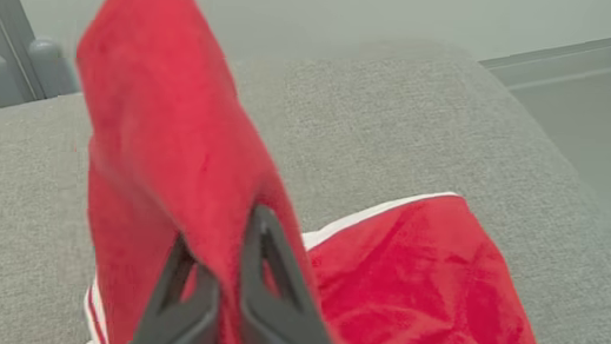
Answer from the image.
### Could you estimate how far the red cloth seen at (172,111) is from the camera, in mm? Number only.
103

### Relative to point (374,264), how far back does point (274,7) sit, in mm? Number only.
442

### Depth estimate for point (234,177), please. Answer in mm. Number only.
101

### Please report the distance between the lens and point (443,203). Answer in mm. Number only.
323

### Give me the depth of point (248,25). Answer in mm. Number only.
744

